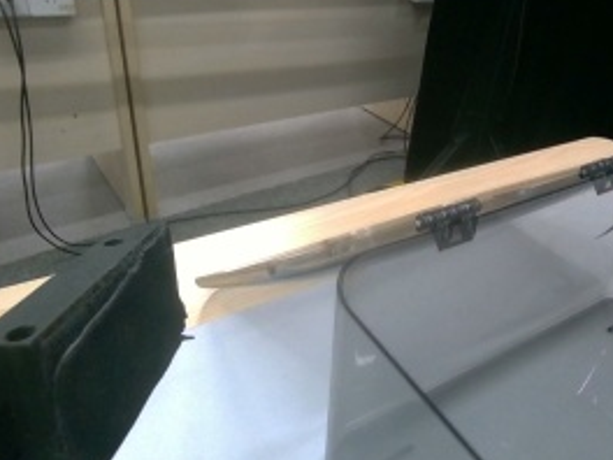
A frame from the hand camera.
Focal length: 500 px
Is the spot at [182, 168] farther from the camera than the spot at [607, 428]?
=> Yes.
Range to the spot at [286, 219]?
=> ~39.7 cm.
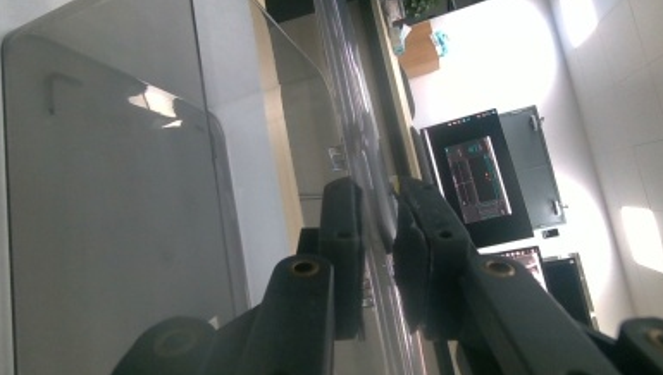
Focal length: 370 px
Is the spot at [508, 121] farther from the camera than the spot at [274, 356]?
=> Yes.
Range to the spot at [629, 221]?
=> ~327.2 cm.
